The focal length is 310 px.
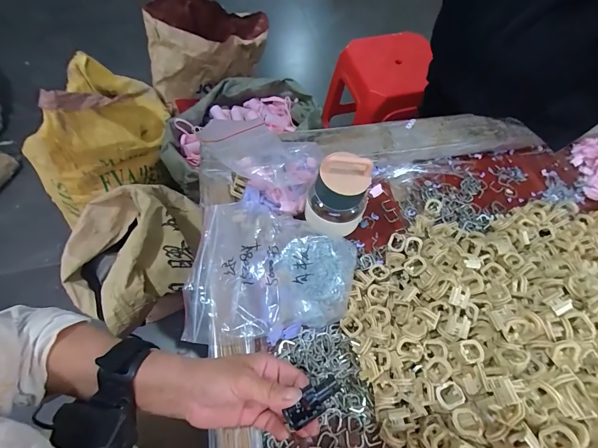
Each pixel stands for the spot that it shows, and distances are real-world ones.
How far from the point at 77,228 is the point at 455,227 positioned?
2.673 feet

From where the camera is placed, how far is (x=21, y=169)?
1.322 m

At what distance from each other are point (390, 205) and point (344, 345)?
0.220m

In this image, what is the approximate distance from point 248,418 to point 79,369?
0.544ft

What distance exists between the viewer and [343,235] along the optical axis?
1.379 feet

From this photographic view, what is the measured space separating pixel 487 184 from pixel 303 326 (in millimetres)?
368

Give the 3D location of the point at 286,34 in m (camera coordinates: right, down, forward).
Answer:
(-0.073, -1.093, 1.795)

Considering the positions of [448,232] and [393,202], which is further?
[393,202]

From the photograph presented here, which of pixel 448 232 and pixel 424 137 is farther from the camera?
pixel 424 137

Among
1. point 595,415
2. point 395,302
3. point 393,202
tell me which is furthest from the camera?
point 393,202

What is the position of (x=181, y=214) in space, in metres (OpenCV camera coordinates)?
(-0.299, -0.025, 0.790)

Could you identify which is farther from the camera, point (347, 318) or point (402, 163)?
point (402, 163)

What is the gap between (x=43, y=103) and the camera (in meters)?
0.601

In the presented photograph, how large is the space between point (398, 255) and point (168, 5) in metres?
0.891

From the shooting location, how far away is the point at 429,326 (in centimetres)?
33.2

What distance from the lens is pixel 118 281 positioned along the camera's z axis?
599 millimetres

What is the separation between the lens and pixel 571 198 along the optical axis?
48.4cm

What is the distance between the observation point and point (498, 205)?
1.556ft

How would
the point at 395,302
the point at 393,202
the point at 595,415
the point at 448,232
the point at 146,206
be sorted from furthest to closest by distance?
the point at 146,206
the point at 393,202
the point at 448,232
the point at 395,302
the point at 595,415

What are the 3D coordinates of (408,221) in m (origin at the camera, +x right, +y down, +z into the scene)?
(0.162, -0.003, 0.462)

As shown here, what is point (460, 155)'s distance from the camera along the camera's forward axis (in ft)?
1.702

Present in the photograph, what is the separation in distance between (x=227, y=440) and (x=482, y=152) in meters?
0.543

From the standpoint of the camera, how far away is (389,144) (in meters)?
0.480
